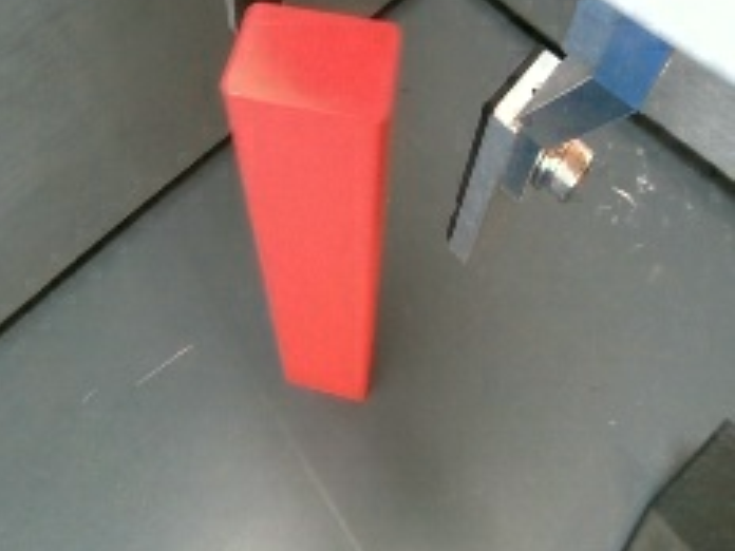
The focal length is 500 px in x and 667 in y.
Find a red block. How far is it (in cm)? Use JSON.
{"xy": [308, 96], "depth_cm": 11.8}
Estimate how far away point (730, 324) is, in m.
0.246
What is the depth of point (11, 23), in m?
0.246
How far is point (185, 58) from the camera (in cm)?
28.9
